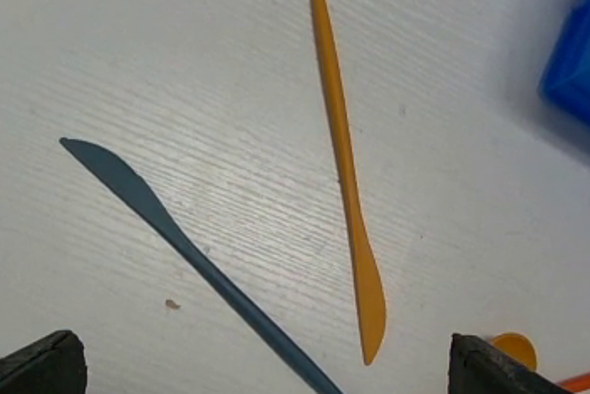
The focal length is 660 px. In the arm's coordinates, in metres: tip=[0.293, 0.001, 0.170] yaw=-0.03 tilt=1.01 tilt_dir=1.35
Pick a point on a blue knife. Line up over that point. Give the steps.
Blue knife: pixel (210, 274)
Going straight down, the gripper lands at: (178, 343)
Gap right in the picture ≈ 0.014 m
Gap up in the picture ≈ 0.032 m
Picture right, in the arm's axes = (cos(yaw), sin(yaw)) = (cos(-0.03), sin(-0.03)) = (1.000, -0.030)
Picture up, in the arm's axes = (-sin(yaw), cos(yaw)) = (0.030, 1.000)
Move = gap right × picture right + gap up × picture up = 0.014 × (1.000, -0.030) + 0.032 × (0.030, 1.000) = (0.015, 0.032) m
Goal = tip + move = (0.293, 0.001) + (0.015, 0.032) = (0.308, 0.033) m
Length of the move = √(0.015² + 0.032²) = 0.035 m
Lined up before the move (within 0.02 m)? 0.035 ≥ 0.02, so no
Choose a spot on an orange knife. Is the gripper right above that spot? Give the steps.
Orange knife: pixel (347, 170)
Going straight down, the gripper lands at: (178, 343)
Gap right in the picture ≈ 0.080 m
Gap up in the picture ≈ 0.085 m
Picture right, in the arm's axes = (cos(yaw), sin(yaw)) = (cos(-0.03), sin(-0.03)) = (1.000, -0.030)
Picture up, in the arm's axes = (-sin(yaw), cos(yaw)) = (0.030, 1.000)
Move = gap right × picture right + gap up × picture up = 0.080 × (1.000, -0.030) + 0.085 × (0.030, 1.000) = (0.083, 0.083) m
Goal = tip + move = (0.293, 0.001) + (0.083, 0.083) = (0.376, 0.084) m
Length of the move = √(0.083² + 0.083²) = 0.117 m
Lined up (within 0.02 m)? 0.117 ≥ 0.02, so no
